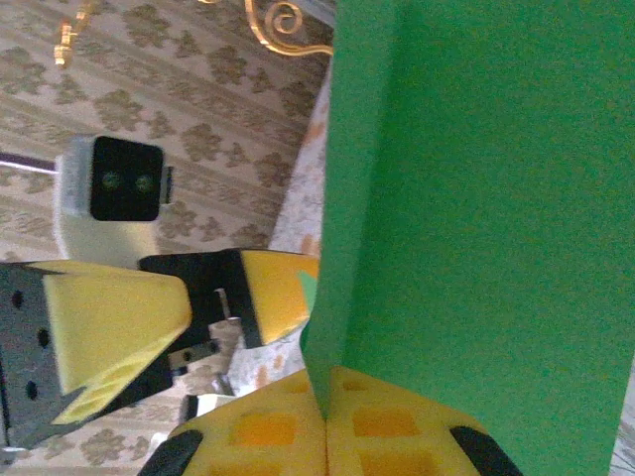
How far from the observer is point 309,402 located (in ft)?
0.24

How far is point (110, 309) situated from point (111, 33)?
0.65 meters

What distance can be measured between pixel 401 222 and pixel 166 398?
728 millimetres

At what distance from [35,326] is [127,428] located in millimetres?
711

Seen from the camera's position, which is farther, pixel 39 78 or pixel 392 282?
pixel 39 78

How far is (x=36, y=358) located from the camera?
0.11 meters

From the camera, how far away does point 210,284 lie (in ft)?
0.77

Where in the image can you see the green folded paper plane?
(476,198)

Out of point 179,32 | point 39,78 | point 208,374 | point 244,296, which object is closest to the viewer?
point 244,296

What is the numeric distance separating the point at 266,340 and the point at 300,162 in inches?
18.86

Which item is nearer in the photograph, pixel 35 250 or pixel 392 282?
pixel 392 282

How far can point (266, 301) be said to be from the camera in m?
0.23

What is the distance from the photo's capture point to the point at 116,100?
2.005ft

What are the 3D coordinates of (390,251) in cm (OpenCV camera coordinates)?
(2.3, 0.4, 12.6)

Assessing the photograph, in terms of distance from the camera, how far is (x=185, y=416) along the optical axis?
471mm

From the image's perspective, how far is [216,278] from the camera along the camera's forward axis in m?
0.24

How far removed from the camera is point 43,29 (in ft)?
1.84

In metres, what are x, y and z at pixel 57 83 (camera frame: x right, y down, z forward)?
(-0.396, -0.232, 0.576)
